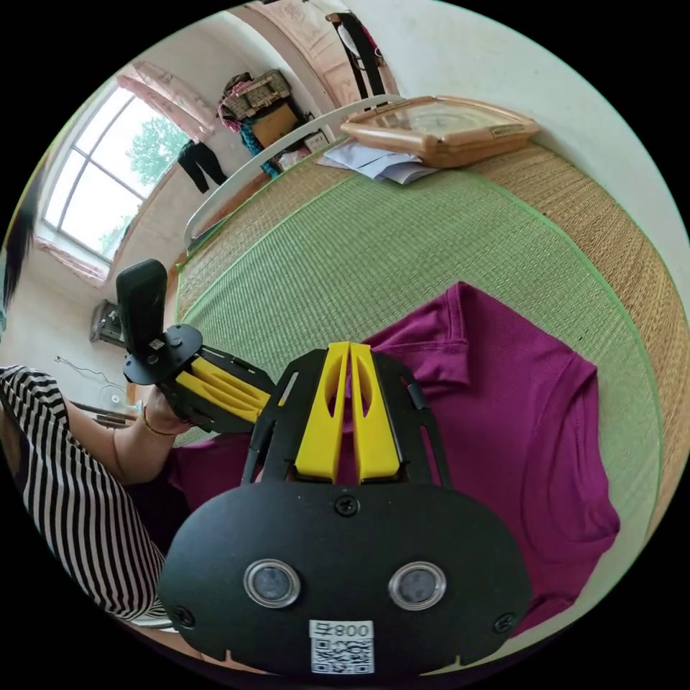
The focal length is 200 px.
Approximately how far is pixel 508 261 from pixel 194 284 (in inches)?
24.17

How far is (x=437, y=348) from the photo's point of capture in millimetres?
167

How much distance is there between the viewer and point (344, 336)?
0.212m

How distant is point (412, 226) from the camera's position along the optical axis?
216 mm

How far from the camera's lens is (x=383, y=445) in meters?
0.066

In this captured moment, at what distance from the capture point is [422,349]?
6.76 inches

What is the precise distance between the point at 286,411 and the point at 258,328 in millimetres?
224

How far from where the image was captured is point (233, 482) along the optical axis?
207 mm

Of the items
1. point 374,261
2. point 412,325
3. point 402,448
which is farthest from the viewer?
point 374,261

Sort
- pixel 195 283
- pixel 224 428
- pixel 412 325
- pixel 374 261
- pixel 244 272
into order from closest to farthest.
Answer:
pixel 224 428
pixel 412 325
pixel 374 261
pixel 244 272
pixel 195 283

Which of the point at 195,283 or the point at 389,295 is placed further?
the point at 195,283

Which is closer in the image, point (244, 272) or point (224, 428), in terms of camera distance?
point (224, 428)

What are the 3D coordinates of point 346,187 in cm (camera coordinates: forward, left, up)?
(29.1, 0.2, 28.7)

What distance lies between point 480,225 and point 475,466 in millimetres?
253

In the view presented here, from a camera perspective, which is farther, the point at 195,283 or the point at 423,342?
the point at 195,283

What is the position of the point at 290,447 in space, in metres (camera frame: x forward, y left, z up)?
(0.064, 0.020, -0.034)

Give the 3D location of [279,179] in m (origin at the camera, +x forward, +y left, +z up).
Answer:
(0.415, 0.185, 0.465)

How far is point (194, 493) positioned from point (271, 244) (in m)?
0.455

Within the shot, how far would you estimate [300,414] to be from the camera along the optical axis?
0.248ft

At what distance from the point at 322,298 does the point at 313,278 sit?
38mm

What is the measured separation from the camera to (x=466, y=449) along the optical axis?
0.136 meters

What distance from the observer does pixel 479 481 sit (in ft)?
0.403

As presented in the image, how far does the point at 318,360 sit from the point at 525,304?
196 millimetres
